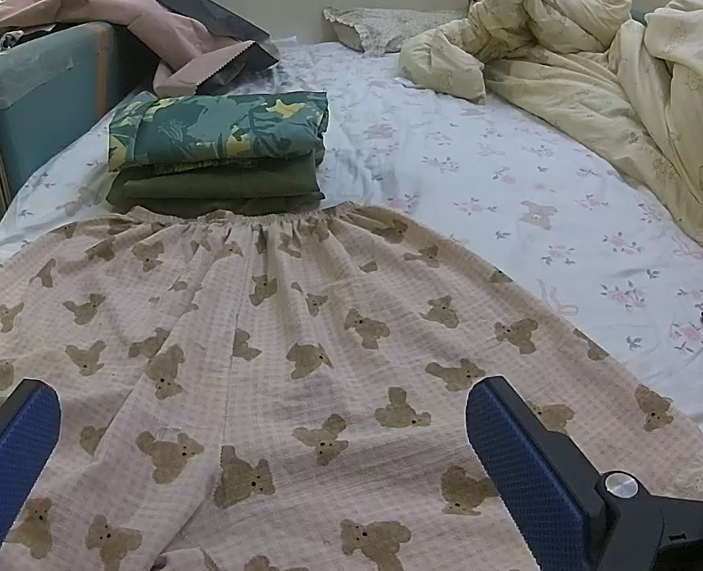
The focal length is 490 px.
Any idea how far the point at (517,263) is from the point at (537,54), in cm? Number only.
72.7
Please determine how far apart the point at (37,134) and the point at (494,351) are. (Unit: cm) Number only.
68.5
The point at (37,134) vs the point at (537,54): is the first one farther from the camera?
nope
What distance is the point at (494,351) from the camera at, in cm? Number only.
40.8
